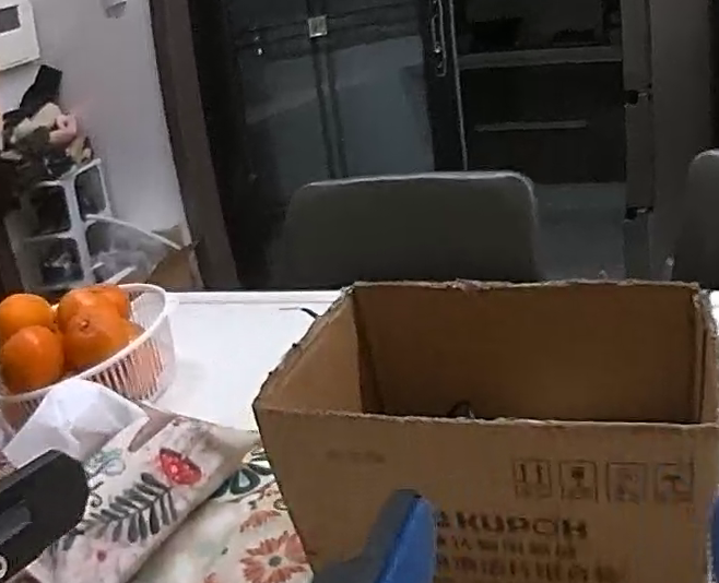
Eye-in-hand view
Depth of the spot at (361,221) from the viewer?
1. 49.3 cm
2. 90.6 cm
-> 2. 90.6 cm
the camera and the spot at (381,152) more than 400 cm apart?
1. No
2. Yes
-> 1. No
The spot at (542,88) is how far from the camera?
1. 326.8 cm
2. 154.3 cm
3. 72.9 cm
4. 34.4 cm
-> 1. 326.8 cm
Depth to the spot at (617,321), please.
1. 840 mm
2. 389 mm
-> 2. 389 mm
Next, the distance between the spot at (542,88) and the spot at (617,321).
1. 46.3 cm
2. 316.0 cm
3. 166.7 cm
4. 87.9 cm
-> 2. 316.0 cm
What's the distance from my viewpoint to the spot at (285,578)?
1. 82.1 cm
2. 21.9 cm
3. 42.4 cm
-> 3. 42.4 cm
